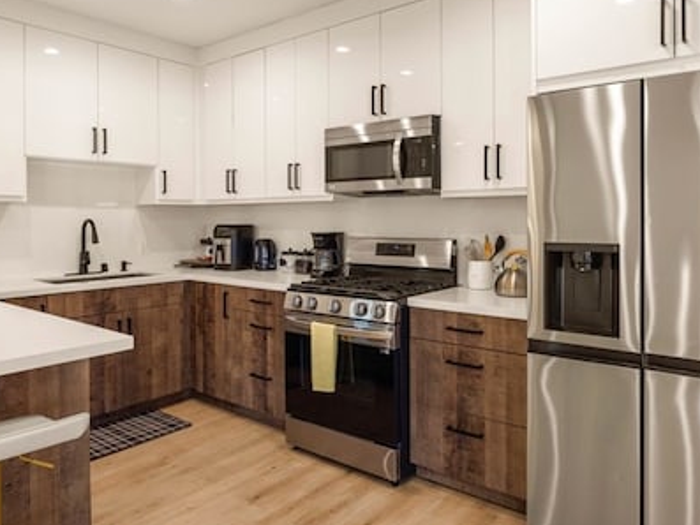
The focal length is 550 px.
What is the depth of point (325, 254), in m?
3.680
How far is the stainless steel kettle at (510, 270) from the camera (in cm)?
266.2
